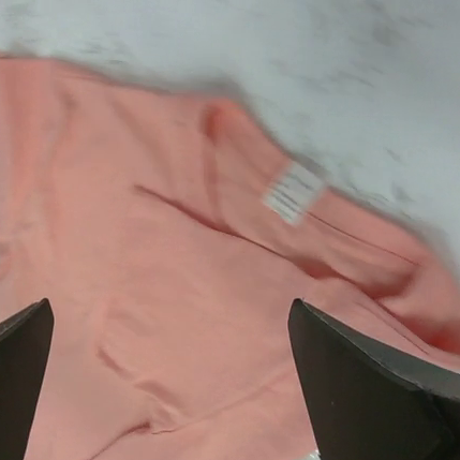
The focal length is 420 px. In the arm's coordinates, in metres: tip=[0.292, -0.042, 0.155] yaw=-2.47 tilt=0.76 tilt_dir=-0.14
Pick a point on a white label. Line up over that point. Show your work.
White label: pixel (299, 186)
Where the gripper would land: (293, 223)
Offset right in the picture ~ 0.002 m
Offset up in the picture ~ 0.024 m
Picture right, in the arm's axes = (cos(yaw), sin(yaw)) = (cos(-2.47), sin(-2.47)) = (-0.783, -0.622)
Picture up, in the arm's axes = (-sin(yaw), cos(yaw)) = (0.622, -0.783)
Move = offset right * picture right + offset up * picture up = 0.002 * (-0.783, -0.622) + 0.024 * (0.622, -0.783) = (0.013, -0.020) m
Target = tip + move = (0.292, -0.042) + (0.013, -0.020) = (0.305, -0.062) m
Distance to move = sqrt(0.013**2 + (-0.020)**2) = 0.024 m
Lined up already (within 0.02 m)? 0.024 >= 0.02, so no
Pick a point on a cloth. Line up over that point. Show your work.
Cloth: pixel (114, 196)
Where the gripper would land: (293, 223)
Offset right in the picture ~ -0.141 m
Offset up in the picture ~ 0.002 m
Picture right, in the arm's axes = (cos(yaw), sin(yaw)) = (cos(-2.47), sin(-2.47)) = (-0.783, -0.622)
Picture up, in the arm's axes = (-sin(yaw), cos(yaw)) = (0.622, -0.783)
Move = offset right * picture right + offset up * picture up = -0.141 * (-0.783, -0.622) + 0.002 * (0.622, -0.783) = (0.112, 0.086) m
Target = tip + move = (0.292, -0.042) + (0.112, 0.086) = (0.404, 0.044) m
Distance to move = sqrt(0.112**2 + 0.086**2) = 0.141 m
Lined up already (within 0.02 m)? 0.141 >= 0.02, so no
